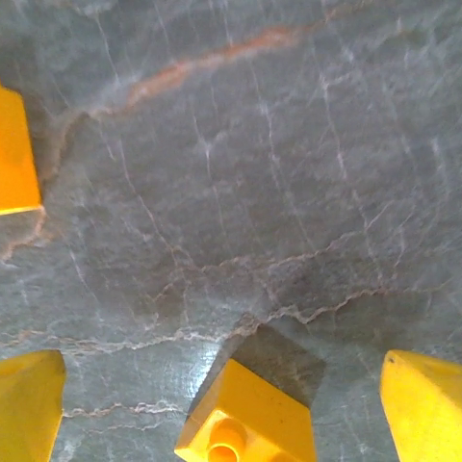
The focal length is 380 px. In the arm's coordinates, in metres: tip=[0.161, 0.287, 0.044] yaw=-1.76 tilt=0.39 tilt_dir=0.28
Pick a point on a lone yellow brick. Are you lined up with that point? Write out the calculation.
Lone yellow brick: pixel (247, 422)
Going straight down, the gripper lands at: (241, 325)
Gap right in the image ≈ 0.005 m
Gap up in the image ≈ -0.019 m
Image right, in the arm's axes = (cos(yaw), sin(yaw)) = (cos(-1.76), sin(-1.76)) = (-0.188, -0.982)
Image up, in the arm's axes = (-sin(yaw), cos(yaw)) = (0.982, -0.188)
Move = gap right × image right + gap up × image up = 0.005 × (-0.188, -0.982) + (-0.019) × (0.982, -0.188) = (-0.020, -0.001) m
New position = tip + move = (0.161, 0.287) + (-0.020, -0.001) = (0.141, 0.286) m
Distance to move = √((-0.020)² + (-0.001)²) = 0.02002 m
Lined up (within 0.02 m)? 0.02002 ≥ 0.02, so no
